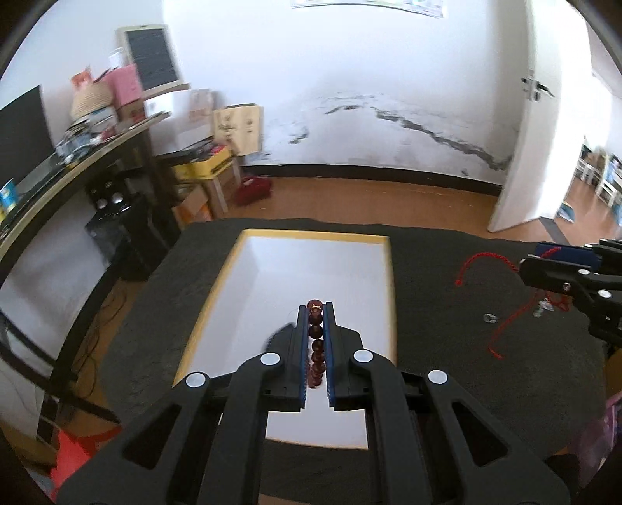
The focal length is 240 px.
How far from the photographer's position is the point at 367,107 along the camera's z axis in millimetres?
1296

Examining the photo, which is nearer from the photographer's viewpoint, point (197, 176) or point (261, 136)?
point (197, 176)

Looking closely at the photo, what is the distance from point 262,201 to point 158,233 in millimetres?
709

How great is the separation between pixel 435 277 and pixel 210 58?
5.907 ft

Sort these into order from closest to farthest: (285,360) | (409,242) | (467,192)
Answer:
1. (285,360)
2. (409,242)
3. (467,192)

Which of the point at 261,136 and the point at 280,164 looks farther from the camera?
the point at 280,164

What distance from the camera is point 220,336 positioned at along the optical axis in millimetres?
327

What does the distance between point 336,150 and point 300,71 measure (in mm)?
608

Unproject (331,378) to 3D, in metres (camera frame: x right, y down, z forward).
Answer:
(0.007, 0.043, 0.074)

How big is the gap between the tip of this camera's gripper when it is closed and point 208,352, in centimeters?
24.1

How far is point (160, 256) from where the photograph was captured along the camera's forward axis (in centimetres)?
102.9

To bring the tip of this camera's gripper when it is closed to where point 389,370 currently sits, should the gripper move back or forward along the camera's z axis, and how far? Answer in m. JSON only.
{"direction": "back", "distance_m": 0.059}

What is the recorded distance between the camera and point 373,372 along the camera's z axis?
0.071 m

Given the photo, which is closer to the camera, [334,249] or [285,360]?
[285,360]

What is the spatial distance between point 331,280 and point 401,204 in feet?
3.787

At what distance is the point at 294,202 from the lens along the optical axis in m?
1.480

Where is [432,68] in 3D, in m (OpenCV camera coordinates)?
(0.747, -1.135, 1.005)

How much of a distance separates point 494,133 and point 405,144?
71.8cm

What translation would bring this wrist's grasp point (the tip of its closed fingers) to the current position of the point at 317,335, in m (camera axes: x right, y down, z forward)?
(0.003, 0.009, -0.011)

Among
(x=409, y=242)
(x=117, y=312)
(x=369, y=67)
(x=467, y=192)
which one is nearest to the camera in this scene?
(x=409, y=242)

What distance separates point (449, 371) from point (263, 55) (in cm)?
173.6

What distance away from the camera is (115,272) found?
40.22 inches

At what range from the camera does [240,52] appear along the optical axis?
1096mm

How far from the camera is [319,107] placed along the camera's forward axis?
1344 mm

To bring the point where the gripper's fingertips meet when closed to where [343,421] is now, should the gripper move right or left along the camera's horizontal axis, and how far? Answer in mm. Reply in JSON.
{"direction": "right", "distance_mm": 44}

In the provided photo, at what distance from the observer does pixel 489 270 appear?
17.07 inches

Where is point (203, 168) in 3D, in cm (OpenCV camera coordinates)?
(-59.3, -45.8, 115.2)
